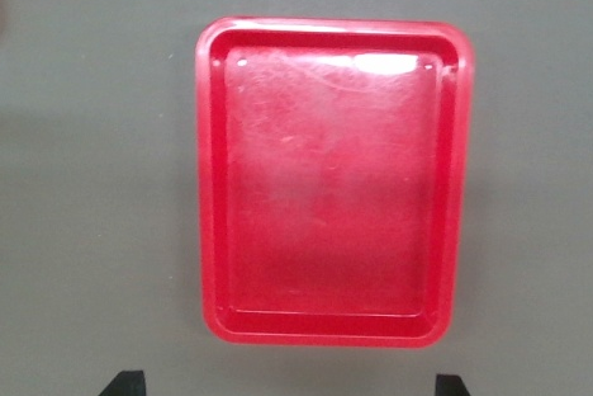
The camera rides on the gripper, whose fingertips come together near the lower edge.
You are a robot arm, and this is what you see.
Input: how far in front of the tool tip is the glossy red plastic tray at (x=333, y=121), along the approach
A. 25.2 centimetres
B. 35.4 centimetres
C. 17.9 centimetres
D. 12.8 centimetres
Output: B
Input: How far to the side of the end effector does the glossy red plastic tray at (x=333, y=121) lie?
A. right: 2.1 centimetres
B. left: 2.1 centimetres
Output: A
